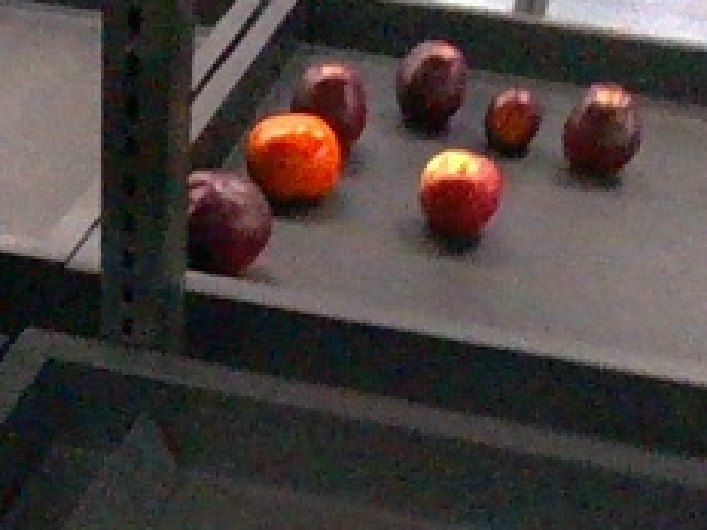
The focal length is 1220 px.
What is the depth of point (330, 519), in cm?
76.3
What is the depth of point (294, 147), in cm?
111.3
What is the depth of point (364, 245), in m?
1.082
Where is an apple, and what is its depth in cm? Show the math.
Position in the image: (458, 184)
Opposite edges: (460, 150), (460, 239)
Size in the image = 239 - 150 = 89 px
True size ≈ 8.0 cm
Distance = focal length × true size / size in the image = 1220 × 8.0 / 89 = 109.7 cm
